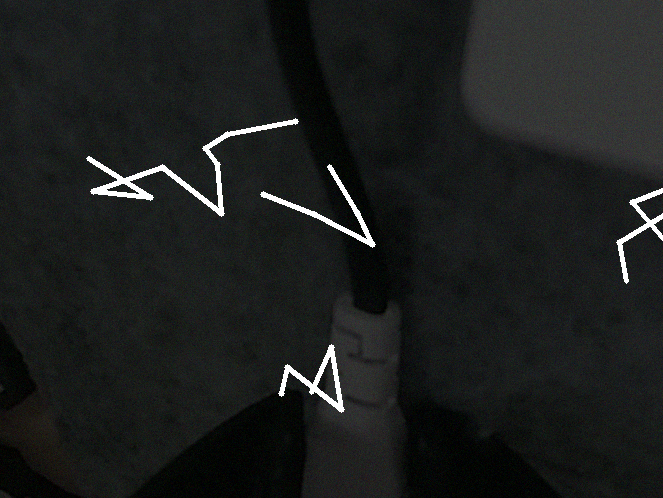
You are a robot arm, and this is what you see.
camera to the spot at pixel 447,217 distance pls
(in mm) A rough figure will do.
102
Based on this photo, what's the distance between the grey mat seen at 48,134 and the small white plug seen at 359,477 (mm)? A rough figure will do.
72
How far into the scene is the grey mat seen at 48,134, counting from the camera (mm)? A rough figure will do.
130
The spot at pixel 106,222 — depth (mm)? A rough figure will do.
135
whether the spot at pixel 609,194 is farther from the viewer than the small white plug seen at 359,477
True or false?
False
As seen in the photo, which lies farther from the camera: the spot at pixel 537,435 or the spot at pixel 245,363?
spot at pixel 245,363
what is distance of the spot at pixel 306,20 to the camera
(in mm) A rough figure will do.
91
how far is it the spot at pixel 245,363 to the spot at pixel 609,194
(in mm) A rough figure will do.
72
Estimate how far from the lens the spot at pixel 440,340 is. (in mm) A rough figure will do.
113
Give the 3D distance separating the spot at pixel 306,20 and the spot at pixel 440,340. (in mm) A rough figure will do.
48
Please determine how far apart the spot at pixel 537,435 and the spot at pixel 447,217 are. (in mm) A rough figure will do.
37
